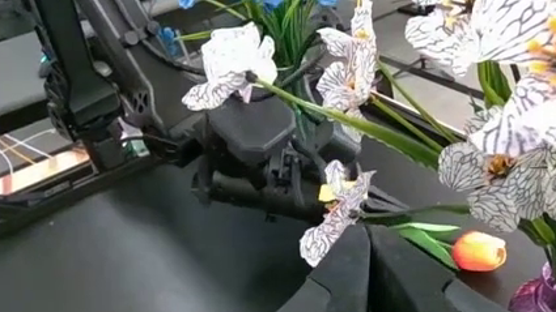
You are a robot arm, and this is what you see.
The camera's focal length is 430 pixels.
Q: How far does the spot at (216, 266) lie from the point of view of this shot, in cm?
A: 46.6 centimetres
Q: How far does the spot at (455, 183) lie from the point of view of this shot, in cm?
A: 13.2 centimetres
Q: How far does the spot at (43, 170) lie from the point of view of this shot, in cm?
A: 75.2 centimetres
